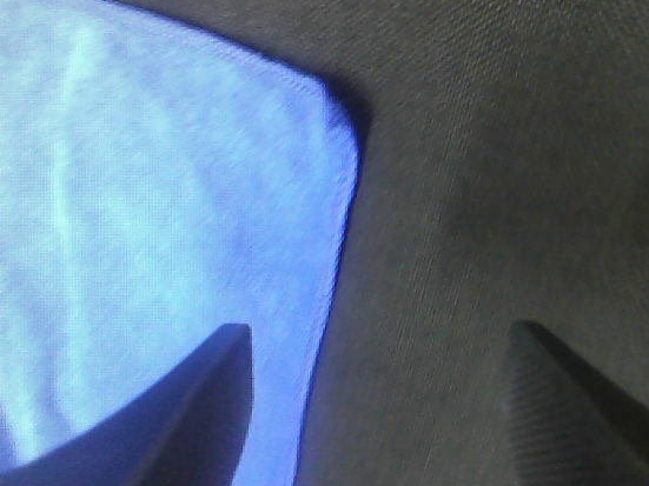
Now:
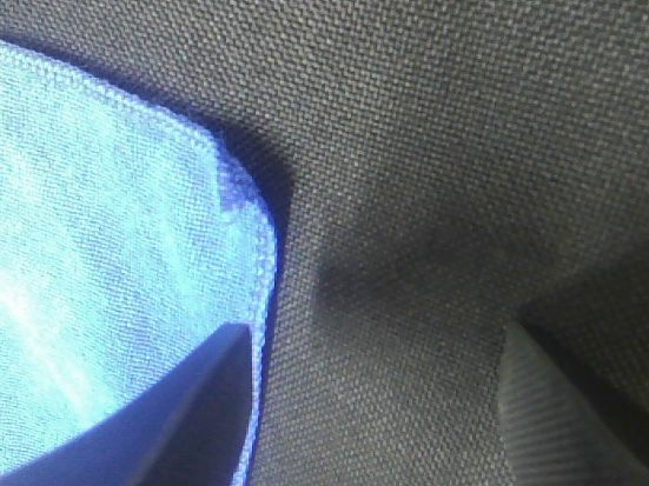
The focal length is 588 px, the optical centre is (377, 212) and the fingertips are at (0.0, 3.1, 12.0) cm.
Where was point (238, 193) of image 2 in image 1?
[332, 123]
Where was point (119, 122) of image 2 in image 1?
[239, 76]
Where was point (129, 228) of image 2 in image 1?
[238, 158]
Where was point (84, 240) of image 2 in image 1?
[202, 166]
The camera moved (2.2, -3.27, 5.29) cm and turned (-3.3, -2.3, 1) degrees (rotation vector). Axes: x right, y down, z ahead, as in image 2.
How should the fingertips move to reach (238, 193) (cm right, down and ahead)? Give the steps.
In image 1: (332, 123)
Lens distortion: small
With the camera's turn undone = (332, 123) rotated by (3.3, 2.3, -1) degrees = (353, 89)
Shift in x = 353 - 238 = 115 px
Pixels from centre = 353 - 377 = -24 px
Depth = (focal length * move right - pixels from centre * move ahead) / shift = (588 * 2.2 - (-24) * 5.29) / 115 = (1293.6 - (-126.96)) / 115 = 1420.56 / 115 = 12.4 cm
Right of the camera = (x - centre x) * depth / focal length = (238 - 377) * 12.4 / 588 = -2.9 cm
Down from the camera = (y - centre y) * depth / focal length = (193 - 212) * 12.4 / 588 = -0.4 cm
From the fingertips = (right, down, depth) - fingertips = (-2.9, -0.4, 12.4) - (0.0, 3.1, 12.0) = (-2.9, -3.5, 0.4) cm
If I closed now, would that point be between the fingertips? no
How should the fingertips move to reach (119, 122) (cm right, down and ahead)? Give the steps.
In image 1: (239, 76)
Lens distortion: small
With the camera's turn undone = (239, 76) rotated by (3.3, 2.3, -1) degrees = (259, 43)
Shift in x = 259 - 119 = 140 px
Pixels from centre = 259 - 377 = -118 px
Depth = (focal length * move right - pixels from centre * move ahead) / shift = (588 * 2.2 - (-118) * 5.29) / 140 = (1293.6 - (-624.22)) / 140 = 1917.82 / 140 = 13.7 cm
Right of the camera = (x - centre x) * depth / focal length = (119 - 377) * 13.7 / 588 = -6.0 cm
Down from the camera = (y - centre y) * depth / focal length = (122 - 212) * 13.7 / 588 = -2.1 cm
From the fingertips = (right, down, depth) - fingertips = (-6.0, -2.1, 13.7) - (0.0, 3.1, 12.0) = (-6.0, -5.2, 1.7) cm
If I closed now, would that point be between the fingertips? no
